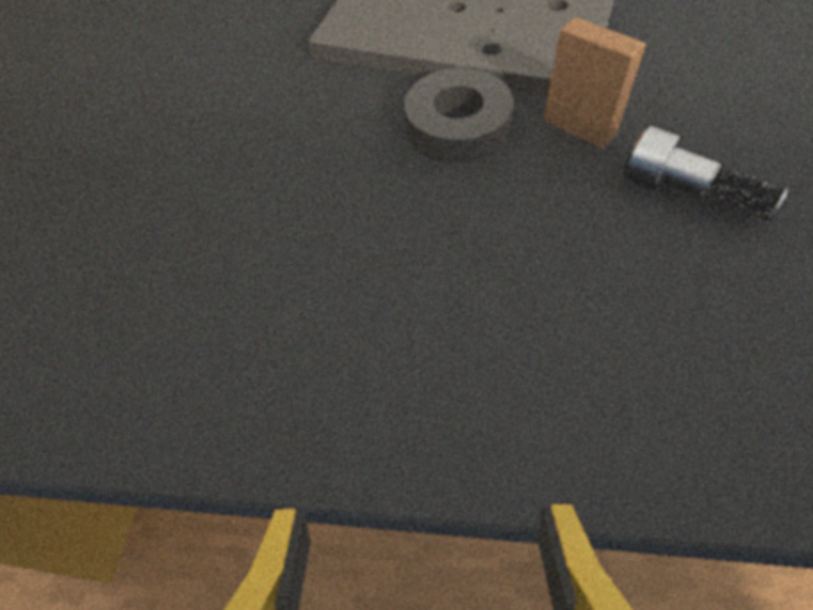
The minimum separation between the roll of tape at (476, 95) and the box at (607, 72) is 0.02m.
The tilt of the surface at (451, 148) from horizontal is 89 deg.
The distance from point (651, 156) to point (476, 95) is 0.12m.
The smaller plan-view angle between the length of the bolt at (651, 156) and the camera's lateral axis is 36 deg.
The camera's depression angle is 57 deg.
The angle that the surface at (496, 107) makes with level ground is 0 deg.
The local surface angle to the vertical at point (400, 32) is 90 deg.
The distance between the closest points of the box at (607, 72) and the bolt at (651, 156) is 0.02m.
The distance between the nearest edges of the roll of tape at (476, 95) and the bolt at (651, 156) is 0.08m.
